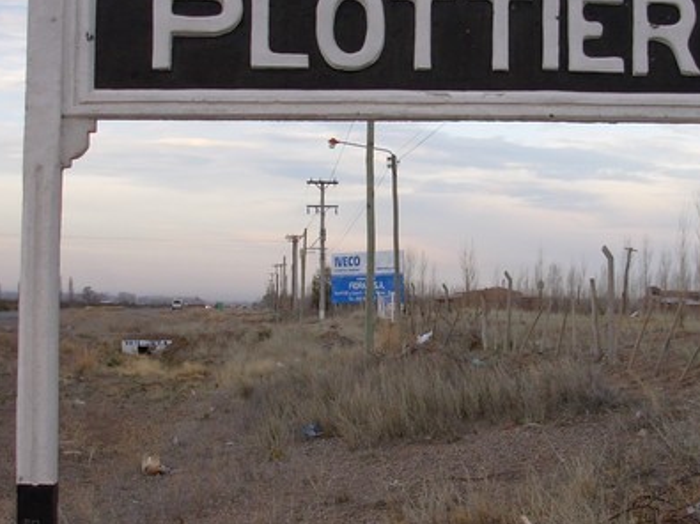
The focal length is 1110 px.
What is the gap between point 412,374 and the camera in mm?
15175

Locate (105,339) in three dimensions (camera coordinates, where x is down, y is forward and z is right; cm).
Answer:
(311, 4576, -980)

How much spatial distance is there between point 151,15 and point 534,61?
5.69 ft

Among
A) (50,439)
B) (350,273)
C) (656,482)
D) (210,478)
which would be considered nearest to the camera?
(50,439)

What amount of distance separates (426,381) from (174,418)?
7.68m

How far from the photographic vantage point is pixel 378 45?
4992 millimetres

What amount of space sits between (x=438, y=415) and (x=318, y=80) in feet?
29.2

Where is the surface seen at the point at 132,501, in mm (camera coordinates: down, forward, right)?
(2380, 11220, -2147)

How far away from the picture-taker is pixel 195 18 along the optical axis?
16.6 ft

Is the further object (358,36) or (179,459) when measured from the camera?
(179,459)

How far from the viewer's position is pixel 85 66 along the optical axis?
5.01 meters

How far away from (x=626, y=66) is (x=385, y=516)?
17.1 feet

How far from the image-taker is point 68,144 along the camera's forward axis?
5.00 metres

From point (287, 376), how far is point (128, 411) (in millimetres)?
3310

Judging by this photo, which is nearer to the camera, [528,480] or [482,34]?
[482,34]

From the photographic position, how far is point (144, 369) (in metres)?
32.7

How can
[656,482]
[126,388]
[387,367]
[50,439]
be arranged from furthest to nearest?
[126,388] → [387,367] → [656,482] → [50,439]

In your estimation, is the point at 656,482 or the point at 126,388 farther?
the point at 126,388

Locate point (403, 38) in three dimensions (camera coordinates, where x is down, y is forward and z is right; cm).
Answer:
(-102, 503, 24)

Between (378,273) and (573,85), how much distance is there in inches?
1981

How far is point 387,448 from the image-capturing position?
12857mm

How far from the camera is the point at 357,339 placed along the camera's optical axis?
129 ft

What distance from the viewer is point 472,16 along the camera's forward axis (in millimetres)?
5036
